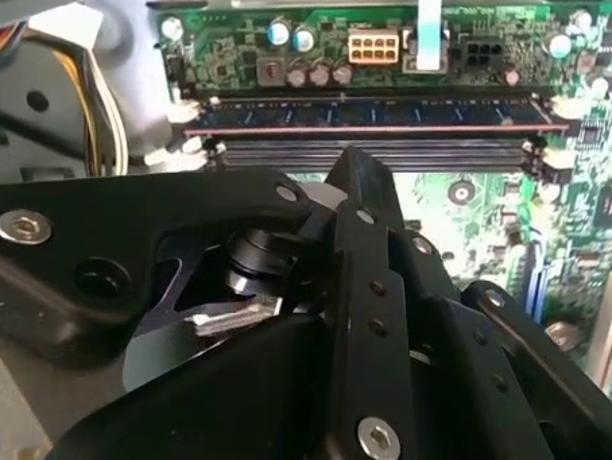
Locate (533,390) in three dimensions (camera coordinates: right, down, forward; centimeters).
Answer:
(4.3, 3.0, 9.9)

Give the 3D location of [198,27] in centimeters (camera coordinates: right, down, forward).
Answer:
(-4.2, -7.9, 20.6)

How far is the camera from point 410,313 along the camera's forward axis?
0.343 ft

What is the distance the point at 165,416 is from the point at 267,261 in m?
0.047

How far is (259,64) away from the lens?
20.4cm

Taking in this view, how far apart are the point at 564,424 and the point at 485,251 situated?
0.532ft

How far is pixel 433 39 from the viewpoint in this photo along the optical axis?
0.180 metres

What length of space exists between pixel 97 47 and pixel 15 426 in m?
0.196

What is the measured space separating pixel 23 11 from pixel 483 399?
0.418ft

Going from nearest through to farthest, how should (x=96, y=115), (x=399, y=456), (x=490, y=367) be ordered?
1. (x=399, y=456)
2. (x=490, y=367)
3. (x=96, y=115)

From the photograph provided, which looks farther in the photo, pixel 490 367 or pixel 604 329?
pixel 604 329

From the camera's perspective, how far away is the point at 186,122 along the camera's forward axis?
8.19 inches

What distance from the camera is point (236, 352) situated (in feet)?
0.253

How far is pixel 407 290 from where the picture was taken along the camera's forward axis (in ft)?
0.358

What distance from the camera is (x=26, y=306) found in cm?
6.7

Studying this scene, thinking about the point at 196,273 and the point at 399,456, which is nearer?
the point at 399,456

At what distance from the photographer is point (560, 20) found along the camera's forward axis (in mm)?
190

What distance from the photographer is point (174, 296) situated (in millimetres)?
98

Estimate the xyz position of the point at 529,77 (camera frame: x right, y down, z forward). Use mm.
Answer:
(89, -60, 202)

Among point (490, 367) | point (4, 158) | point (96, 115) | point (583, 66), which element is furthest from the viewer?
point (4, 158)

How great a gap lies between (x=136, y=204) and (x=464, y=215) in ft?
0.593

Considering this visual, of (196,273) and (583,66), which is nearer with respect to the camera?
(196,273)

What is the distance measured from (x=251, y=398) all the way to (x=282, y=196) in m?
0.050
